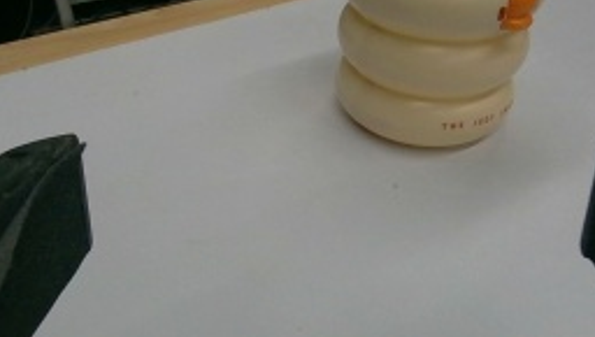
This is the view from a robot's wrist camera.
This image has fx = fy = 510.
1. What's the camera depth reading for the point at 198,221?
241 mm.
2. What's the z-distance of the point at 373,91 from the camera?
271 mm.
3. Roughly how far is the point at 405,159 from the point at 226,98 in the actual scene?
121 mm.
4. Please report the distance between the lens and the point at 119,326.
198 mm.
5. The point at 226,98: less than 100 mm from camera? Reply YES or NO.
NO.
